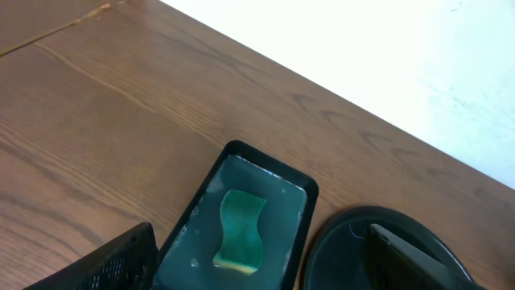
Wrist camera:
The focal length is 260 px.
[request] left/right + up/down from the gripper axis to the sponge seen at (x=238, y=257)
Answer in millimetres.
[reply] Left 30 millimetres / down 238 millimetres
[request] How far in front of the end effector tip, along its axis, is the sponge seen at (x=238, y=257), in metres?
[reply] 0.196 metres
